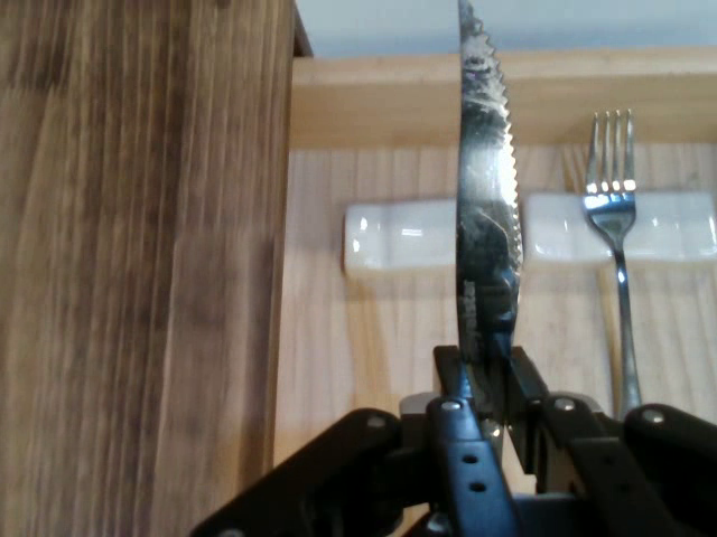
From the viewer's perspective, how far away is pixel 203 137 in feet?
1.092

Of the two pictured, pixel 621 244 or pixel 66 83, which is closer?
pixel 66 83

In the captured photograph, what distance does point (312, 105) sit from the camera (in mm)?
384

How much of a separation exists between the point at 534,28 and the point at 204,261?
0.849ft

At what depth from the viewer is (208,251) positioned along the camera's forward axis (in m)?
0.319

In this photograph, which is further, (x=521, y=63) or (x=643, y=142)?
(x=643, y=142)

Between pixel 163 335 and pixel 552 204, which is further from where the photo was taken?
pixel 552 204

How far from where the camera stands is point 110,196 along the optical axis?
0.331m

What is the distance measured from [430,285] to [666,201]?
14.4cm

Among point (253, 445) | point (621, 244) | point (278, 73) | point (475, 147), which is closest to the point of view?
point (475, 147)

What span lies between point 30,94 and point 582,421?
326 millimetres

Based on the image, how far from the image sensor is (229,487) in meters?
0.291

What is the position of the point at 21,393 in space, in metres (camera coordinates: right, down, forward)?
(-0.154, 0.057, 0.311)

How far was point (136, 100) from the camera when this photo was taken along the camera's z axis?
0.342 metres

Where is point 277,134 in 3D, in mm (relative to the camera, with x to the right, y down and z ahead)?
(-40, -65, 329)

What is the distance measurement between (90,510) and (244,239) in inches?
5.33

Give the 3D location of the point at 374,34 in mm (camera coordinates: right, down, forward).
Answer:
(10, -146, 424)

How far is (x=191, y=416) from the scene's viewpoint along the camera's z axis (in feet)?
0.983

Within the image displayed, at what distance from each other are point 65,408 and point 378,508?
223mm

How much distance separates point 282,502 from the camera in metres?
0.106

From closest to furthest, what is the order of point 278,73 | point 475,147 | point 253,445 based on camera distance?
point 475,147 < point 253,445 < point 278,73

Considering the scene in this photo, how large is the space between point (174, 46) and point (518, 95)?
183mm

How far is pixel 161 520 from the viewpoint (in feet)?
0.951
